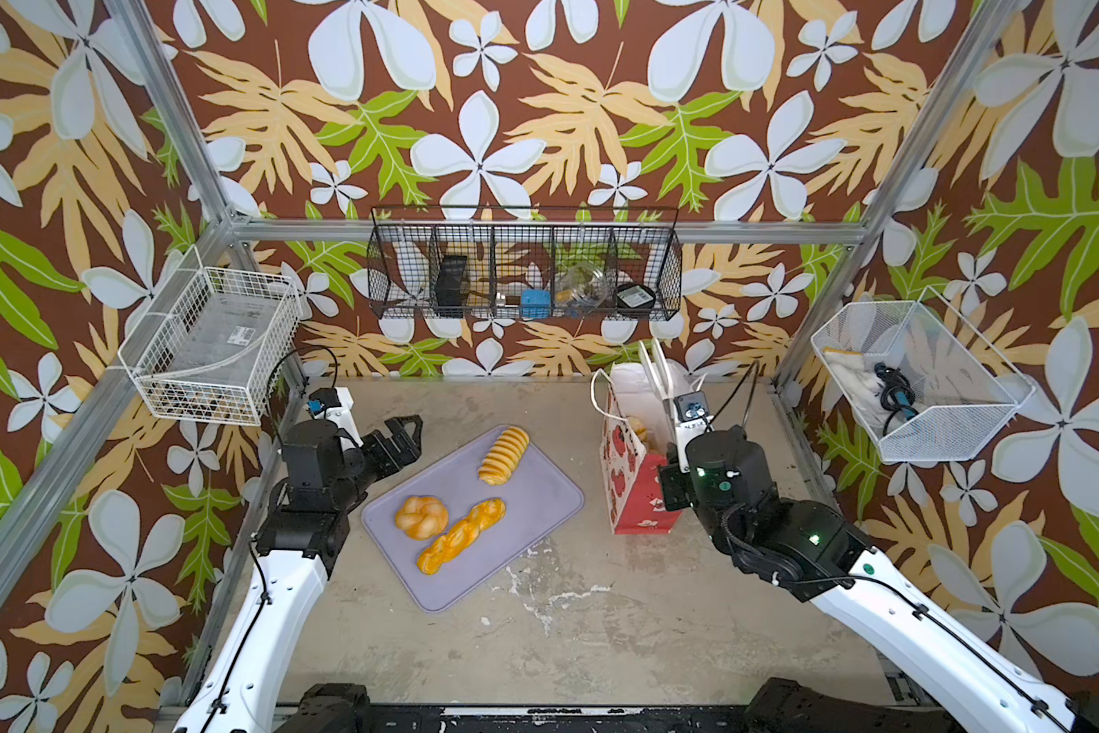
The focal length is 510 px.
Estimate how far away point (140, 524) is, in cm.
73.6
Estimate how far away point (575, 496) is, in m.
1.023
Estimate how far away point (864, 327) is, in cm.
97.8
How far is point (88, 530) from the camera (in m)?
0.648
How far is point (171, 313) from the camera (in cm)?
75.7
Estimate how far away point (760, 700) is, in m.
0.678
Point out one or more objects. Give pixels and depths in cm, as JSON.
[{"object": "red white paper bag", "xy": [634, 439], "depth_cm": 79.5}, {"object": "round braided bun", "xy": [419, 518], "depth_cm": 95.9}, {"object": "long twisted bread", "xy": [484, 513], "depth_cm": 97.6}, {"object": "ridged yellow bread loaf", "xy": [499, 461], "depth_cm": 103.2}, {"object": "white mesh basket", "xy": [924, 385], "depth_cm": 83.4}, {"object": "lavender tray", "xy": [539, 499], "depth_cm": 101.0}]
